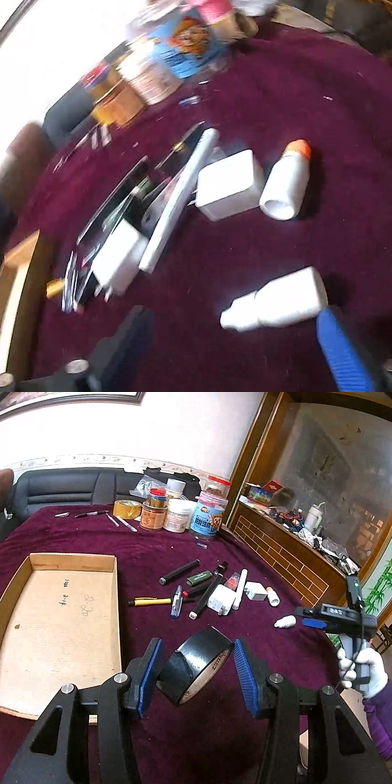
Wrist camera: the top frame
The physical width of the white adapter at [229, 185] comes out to six centimetres.
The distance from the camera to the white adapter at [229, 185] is twenty-one centimetres.
